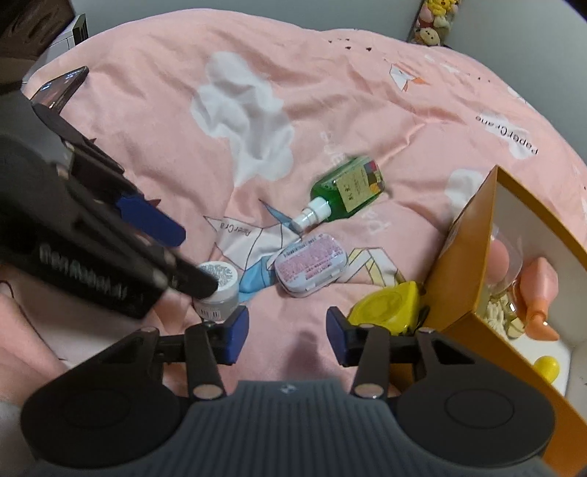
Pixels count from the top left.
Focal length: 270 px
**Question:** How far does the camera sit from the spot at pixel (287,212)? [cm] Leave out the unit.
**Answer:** 26.6

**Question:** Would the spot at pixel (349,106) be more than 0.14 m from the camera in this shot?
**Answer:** Yep.

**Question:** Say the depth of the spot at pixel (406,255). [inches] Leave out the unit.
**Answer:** 9.4

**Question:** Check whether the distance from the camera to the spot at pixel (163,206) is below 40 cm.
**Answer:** Yep.

